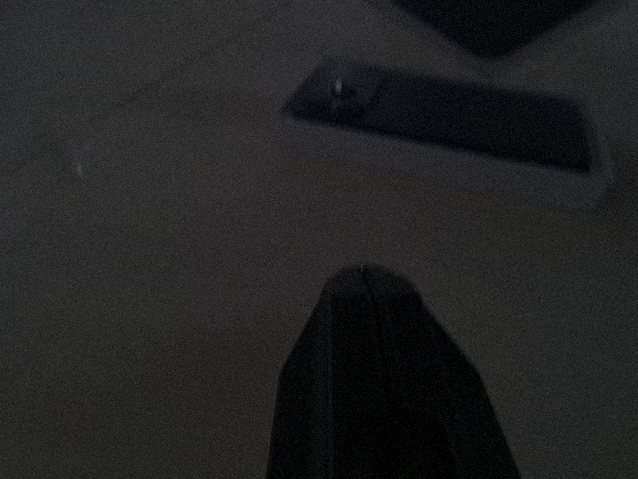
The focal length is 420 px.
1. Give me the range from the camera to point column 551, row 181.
~0.196 metres
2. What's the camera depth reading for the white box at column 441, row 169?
~0.210 metres
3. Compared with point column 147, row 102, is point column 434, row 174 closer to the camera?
yes
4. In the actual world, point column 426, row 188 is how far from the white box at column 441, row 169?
~0.013 metres
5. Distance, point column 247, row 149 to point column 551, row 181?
~0.162 metres
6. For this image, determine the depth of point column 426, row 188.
~0.219 metres
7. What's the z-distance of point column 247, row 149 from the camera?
~0.248 metres
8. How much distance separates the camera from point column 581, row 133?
~0.214 metres
